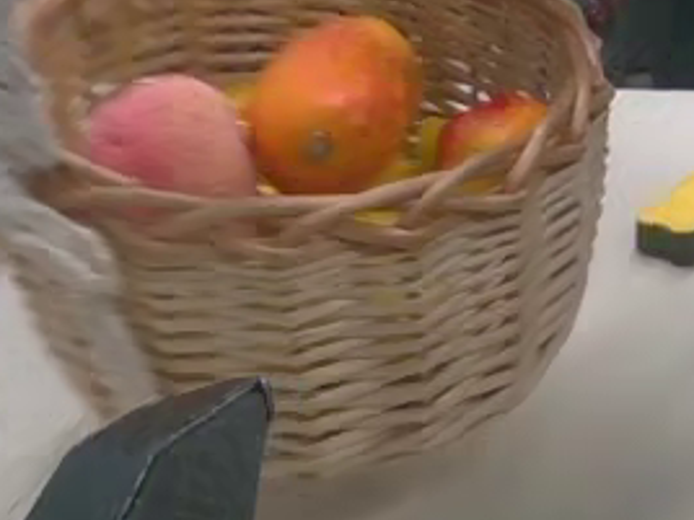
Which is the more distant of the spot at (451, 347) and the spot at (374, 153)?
the spot at (374, 153)

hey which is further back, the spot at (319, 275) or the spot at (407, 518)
the spot at (407, 518)

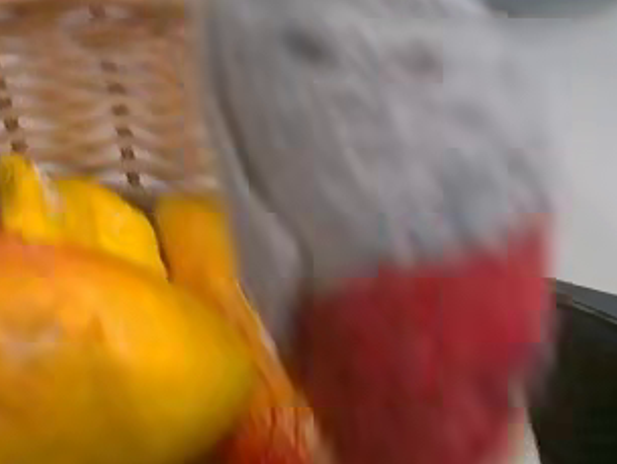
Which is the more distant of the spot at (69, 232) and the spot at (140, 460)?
the spot at (69, 232)

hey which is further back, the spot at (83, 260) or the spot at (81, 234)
the spot at (81, 234)

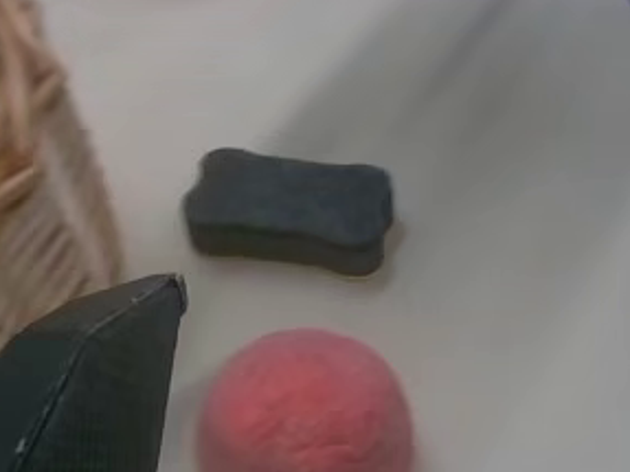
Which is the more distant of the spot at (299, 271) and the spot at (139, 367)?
the spot at (299, 271)

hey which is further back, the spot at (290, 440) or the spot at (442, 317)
the spot at (442, 317)

